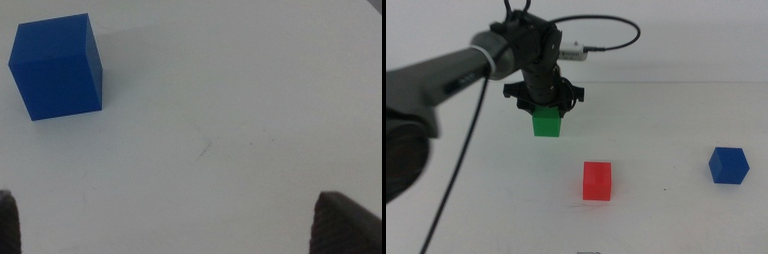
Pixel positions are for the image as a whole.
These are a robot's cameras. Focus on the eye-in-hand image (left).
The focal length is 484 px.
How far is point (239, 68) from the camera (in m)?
0.358
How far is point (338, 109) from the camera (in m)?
0.308
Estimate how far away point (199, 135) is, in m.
0.310
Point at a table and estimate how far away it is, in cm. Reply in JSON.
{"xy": [248, 62], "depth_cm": 36.1}
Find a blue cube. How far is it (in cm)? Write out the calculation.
Pixel: (55, 67)
Edge pixels: (47, 19), (63, 116)
Size in pixels = sqrt((63 - 47)^2 + (116 - 19)^2) = 98 px
Actual size: about 7.0 cm
Distance = focal length * actual size / size in pixels = 484 * 7.0 / 98 = 34.6 cm
